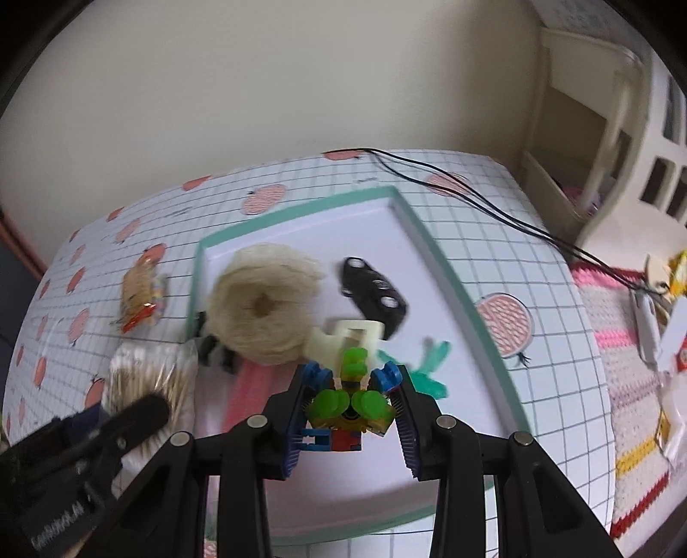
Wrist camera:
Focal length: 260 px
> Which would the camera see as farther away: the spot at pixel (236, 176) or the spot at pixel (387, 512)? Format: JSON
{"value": "spot at pixel (236, 176)"}
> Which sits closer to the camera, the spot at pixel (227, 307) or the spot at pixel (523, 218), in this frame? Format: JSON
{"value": "spot at pixel (227, 307)"}
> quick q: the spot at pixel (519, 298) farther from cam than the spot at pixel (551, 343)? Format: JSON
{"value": true}
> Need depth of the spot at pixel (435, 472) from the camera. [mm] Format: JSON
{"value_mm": 66}
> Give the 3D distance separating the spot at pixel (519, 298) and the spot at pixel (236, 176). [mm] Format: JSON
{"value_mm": 460}
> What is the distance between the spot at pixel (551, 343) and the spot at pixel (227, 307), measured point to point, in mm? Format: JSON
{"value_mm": 275}
